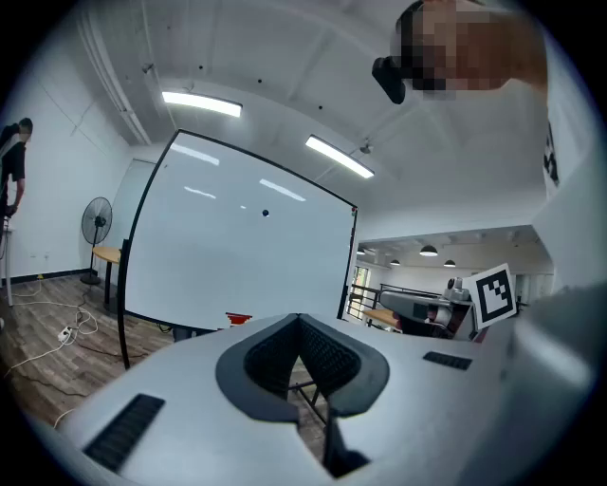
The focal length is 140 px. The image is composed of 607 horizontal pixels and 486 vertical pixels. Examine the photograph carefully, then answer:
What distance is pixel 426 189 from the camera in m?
2.202

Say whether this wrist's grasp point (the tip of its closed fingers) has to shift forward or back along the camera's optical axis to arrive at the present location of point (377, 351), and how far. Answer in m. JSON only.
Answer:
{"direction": "back", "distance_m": 0.059}

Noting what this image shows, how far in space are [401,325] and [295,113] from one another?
2.853m

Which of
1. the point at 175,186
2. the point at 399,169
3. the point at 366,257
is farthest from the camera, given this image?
the point at 366,257

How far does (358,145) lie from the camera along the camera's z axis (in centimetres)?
231.2

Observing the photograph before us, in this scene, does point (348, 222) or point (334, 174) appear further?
point (334, 174)

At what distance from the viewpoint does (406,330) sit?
0.180 m

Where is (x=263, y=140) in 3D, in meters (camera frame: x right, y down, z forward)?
(-0.802, -2.080, 2.470)

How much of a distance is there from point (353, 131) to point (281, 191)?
2.530 metres

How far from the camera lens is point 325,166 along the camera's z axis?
2945mm

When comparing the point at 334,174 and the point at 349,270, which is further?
the point at 334,174

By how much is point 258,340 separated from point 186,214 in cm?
64.4

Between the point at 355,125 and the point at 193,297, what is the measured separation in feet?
10.218

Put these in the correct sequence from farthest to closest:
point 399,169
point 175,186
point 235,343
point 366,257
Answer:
point 366,257, point 399,169, point 175,186, point 235,343

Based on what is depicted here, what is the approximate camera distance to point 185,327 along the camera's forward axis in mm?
462

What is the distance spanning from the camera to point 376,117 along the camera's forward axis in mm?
1768

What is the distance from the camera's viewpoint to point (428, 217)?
218.3 cm

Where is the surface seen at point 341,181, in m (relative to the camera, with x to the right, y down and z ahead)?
(0.930, -1.467, 3.211)

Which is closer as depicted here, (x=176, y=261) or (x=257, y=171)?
(x=176, y=261)

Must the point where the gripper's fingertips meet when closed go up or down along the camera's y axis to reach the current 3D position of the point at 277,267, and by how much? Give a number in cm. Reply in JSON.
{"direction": "down", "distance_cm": 6.5}

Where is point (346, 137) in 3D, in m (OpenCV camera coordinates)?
(0.793, -1.926, 2.197)

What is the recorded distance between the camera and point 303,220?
76.1 cm

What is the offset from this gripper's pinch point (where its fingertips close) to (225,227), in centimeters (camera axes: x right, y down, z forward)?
(-34.2, -12.1, 45.9)

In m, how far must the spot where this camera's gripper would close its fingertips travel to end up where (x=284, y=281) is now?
0.615

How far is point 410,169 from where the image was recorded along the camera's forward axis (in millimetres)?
2313

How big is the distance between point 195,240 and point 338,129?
278.7 cm

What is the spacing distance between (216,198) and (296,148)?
2.697 meters
